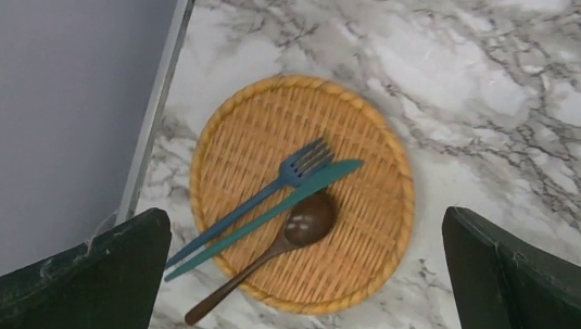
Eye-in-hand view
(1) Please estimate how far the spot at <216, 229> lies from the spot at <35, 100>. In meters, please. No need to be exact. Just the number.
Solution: 0.16
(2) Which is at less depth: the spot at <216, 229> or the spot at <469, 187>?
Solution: spot at <469, 187>
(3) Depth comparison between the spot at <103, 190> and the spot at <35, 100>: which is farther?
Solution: spot at <103, 190>
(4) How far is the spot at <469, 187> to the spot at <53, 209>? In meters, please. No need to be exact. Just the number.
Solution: 0.35
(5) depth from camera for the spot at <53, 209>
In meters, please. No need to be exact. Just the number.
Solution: 0.43
